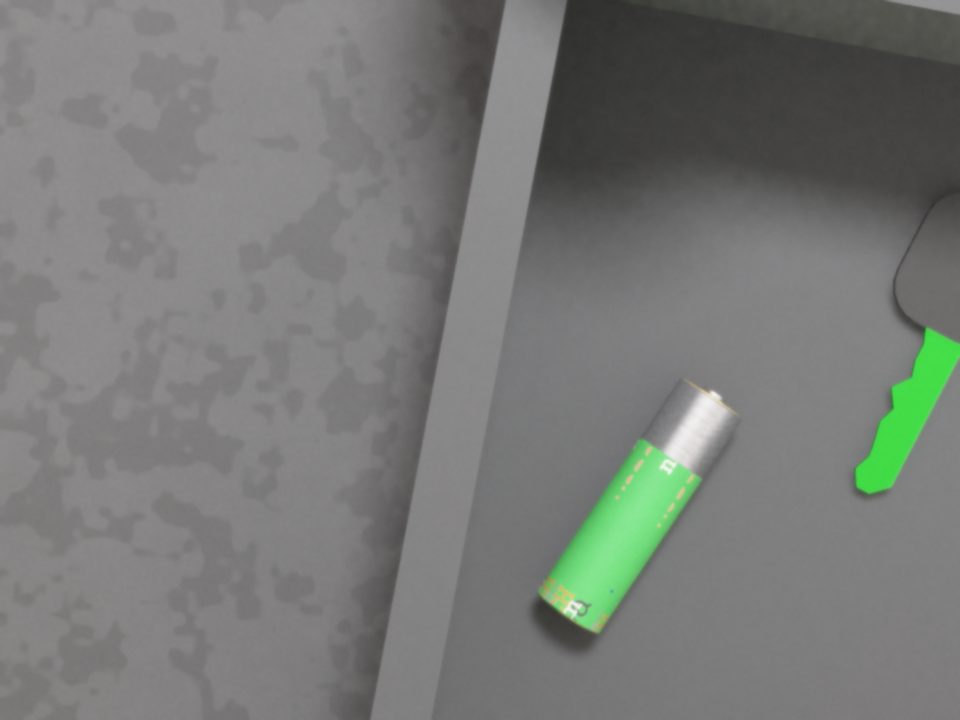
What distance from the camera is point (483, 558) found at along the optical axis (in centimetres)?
57.4

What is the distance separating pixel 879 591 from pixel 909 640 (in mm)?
11

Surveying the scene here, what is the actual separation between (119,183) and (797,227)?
0.434ft

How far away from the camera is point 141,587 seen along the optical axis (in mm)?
577

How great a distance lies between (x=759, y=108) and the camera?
57.3 cm

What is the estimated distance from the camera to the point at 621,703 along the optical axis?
1.884 feet

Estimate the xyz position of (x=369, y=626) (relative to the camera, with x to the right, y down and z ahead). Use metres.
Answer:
(-0.022, 0.052, 0.577)

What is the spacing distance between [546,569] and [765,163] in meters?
0.09

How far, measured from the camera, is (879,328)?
57.3cm

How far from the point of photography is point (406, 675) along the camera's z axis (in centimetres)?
50.2

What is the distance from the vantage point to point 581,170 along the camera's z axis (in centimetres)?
57.3

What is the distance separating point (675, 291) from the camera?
0.57m

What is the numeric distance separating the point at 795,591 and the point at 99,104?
0.543ft

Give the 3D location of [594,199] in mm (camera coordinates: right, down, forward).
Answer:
(22, -31, 573)

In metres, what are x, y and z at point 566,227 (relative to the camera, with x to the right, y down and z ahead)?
(0.017, -0.026, 0.573)

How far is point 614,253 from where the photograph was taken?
1.881 ft

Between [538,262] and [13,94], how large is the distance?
0.11 metres
